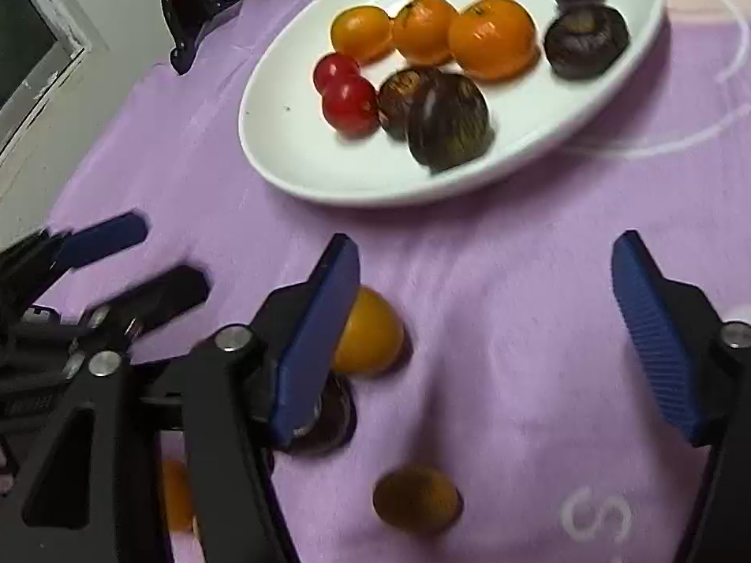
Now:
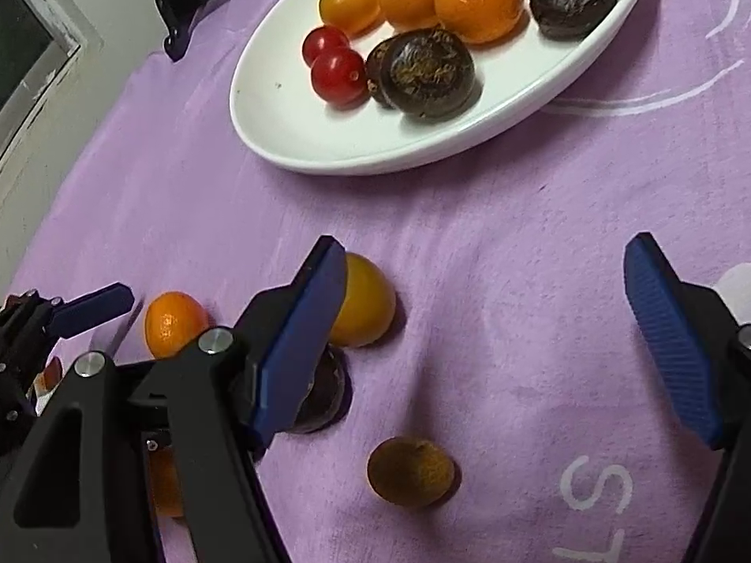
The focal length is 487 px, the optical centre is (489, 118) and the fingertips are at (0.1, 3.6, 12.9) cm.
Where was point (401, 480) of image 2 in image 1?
[406, 506]
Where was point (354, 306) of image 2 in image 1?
[360, 334]
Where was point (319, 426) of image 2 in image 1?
[325, 450]
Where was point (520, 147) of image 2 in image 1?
[530, 187]
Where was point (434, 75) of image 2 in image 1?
[446, 113]
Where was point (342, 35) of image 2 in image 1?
[354, 63]
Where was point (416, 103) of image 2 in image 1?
[428, 140]
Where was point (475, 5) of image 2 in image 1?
[488, 41]
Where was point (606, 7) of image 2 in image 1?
[618, 48]
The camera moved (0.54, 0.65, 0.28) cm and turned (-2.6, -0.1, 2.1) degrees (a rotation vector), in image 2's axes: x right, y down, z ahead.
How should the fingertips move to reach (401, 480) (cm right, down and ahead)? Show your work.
In image 1: (406, 506)
Lens distortion: too large to triangulate
Depth ≈ 11.0 cm
Right of the camera ≈ -2.5 cm
Down from the camera ≈ 10.5 cm
Offset = (right, down, depth) − fingertips = (-2.5, 10.5, 11.0) − (0.1, 3.6, 12.9) = (-2.6, 6.9, -1.9) cm
Is that point where the fingertips would close? no
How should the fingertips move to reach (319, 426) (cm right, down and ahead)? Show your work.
In image 1: (325, 450)
Lens distortion: noticeable, but triangulation still works here
With the camera's turn undone = (325, 450) rotated by (2.6, 0.1, -2.1) degrees = (342, 424)
Disparity in x = 342 − 319 = 23 px
Pixels from centre = 342 − 489 = -147 px
Depth = (focal length × move right − pixels from centre × move ahead) ÷ disparity = (487 × 0.54 − (-147) × 0.28) ÷ 23 = (262.98 − (-41.16)) ÷ 23 = 304.14 ÷ 23 = 13.2 cm
Right of the camera ≈ -5.7 cm
Down from the camera ≈ 10.3 cm
Offset = (right, down, depth) − fingertips = (-5.7, 10.3, 13.2) − (0.1, 3.6, 12.9) = (-5.8, 6.7, 0.3) cm
Is that point where the fingertips would close? no
